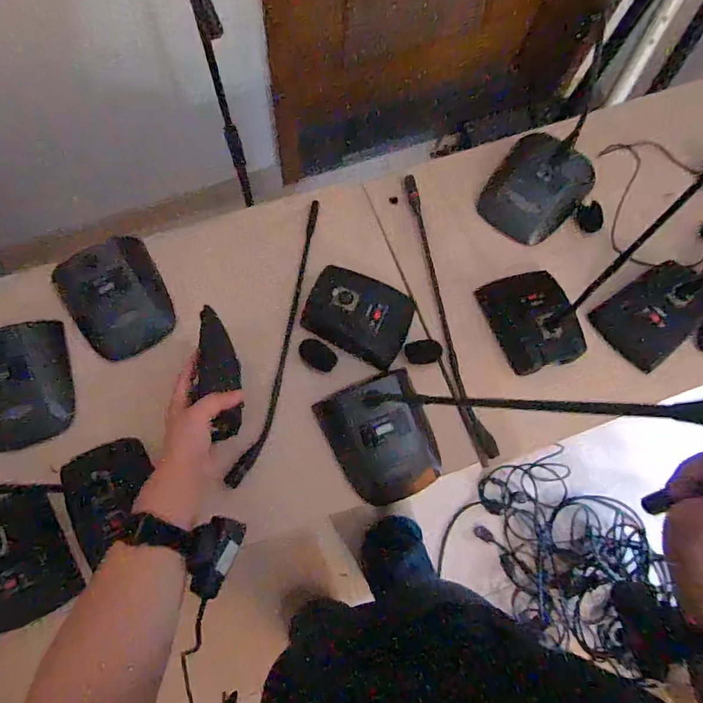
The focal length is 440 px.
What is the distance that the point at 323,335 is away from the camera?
569 mm

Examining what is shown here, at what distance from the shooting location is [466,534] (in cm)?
119.2

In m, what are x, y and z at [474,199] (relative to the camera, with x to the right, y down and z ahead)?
(0.179, -0.222, 0.669)

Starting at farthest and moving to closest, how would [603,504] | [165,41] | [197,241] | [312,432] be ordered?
[603,504], [165,41], [197,241], [312,432]

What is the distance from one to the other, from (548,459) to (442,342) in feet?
2.654

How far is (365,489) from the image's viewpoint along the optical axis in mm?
520

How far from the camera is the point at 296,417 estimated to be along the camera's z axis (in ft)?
1.783

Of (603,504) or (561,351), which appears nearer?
(561,351)

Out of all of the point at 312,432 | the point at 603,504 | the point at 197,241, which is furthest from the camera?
the point at 603,504

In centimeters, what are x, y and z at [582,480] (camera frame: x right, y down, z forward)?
(60.6, 34.1, 117.2)

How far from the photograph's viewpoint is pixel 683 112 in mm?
726

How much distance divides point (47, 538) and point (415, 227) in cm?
57.2

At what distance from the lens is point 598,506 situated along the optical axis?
1161mm

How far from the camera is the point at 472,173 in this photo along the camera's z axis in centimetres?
65.9

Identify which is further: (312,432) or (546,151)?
(546,151)

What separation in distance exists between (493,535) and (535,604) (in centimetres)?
18.7

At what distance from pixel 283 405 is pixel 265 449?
0.059 meters

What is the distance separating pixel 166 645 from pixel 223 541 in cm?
9.0

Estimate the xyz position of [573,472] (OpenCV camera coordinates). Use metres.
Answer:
(0.587, 0.324, 1.188)

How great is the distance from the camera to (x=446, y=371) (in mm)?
582

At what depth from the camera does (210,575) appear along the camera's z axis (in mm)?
376

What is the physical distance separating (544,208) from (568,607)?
3.327 ft

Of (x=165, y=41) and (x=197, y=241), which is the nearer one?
(x=197, y=241)
